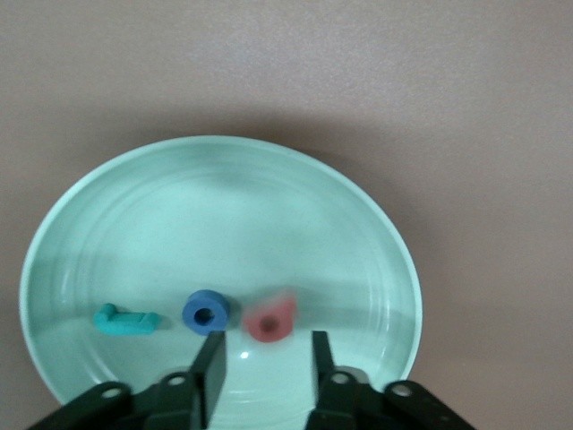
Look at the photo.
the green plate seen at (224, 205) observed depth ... 17.6 centimetres
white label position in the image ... no white label visible
